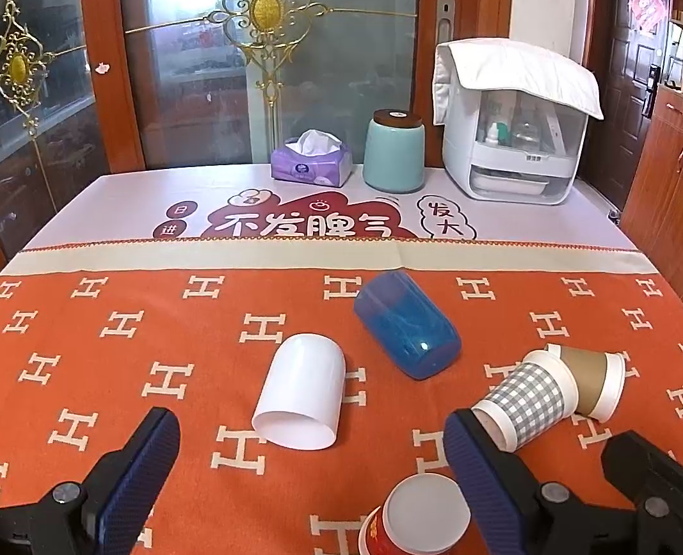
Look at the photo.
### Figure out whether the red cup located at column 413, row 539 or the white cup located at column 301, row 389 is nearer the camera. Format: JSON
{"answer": "red cup"}

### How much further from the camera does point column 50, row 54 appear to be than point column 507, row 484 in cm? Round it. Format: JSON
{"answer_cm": 57}

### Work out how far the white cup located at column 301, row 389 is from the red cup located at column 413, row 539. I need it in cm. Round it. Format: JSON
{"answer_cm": 15}

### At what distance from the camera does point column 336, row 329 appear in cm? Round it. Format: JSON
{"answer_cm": 44}

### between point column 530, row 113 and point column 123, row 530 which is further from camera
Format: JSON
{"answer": "point column 530, row 113"}

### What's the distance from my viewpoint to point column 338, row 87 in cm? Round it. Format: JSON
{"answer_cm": 79}

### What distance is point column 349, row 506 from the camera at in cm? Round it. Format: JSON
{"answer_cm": 28}

